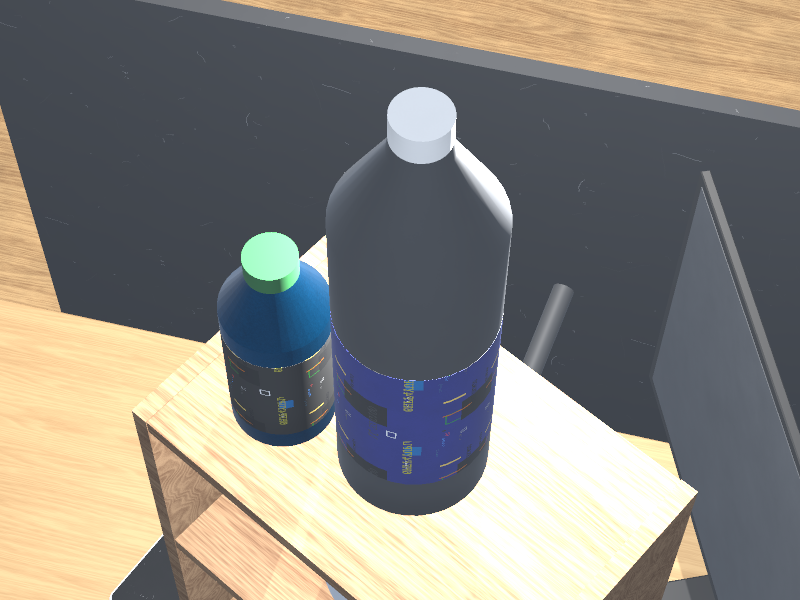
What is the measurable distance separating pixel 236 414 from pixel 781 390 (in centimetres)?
45.3

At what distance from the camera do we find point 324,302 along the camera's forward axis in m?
0.947

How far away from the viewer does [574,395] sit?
2.118 metres

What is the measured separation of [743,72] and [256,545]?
79.66 inches

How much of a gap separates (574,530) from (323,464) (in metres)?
0.149

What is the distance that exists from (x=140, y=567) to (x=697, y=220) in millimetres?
649

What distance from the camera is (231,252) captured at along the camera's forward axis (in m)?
2.034

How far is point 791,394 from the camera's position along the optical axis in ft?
6.561

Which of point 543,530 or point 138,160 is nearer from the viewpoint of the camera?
point 543,530

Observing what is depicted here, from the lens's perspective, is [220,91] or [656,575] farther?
[220,91]

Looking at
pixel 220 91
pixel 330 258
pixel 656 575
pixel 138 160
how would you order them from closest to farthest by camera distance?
1. pixel 330 258
2. pixel 656 575
3. pixel 220 91
4. pixel 138 160

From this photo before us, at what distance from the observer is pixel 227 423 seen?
40.75 inches

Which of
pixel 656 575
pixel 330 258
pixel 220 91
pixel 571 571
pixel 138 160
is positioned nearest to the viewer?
pixel 330 258

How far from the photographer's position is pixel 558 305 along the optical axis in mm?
1788

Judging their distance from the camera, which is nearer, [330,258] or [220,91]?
[330,258]

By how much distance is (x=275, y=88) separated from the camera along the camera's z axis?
5.763ft

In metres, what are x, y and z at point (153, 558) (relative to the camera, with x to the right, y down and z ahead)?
(-0.238, 0.249, 1.706)

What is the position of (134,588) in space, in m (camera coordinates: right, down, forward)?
(-0.254, 0.276, 1.689)

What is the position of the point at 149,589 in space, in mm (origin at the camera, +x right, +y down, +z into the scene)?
(-239, 277, 1689)

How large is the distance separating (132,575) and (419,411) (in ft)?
2.840

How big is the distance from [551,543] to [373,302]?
24.1cm

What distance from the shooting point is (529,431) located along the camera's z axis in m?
1.033

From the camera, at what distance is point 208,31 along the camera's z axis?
170.7 cm
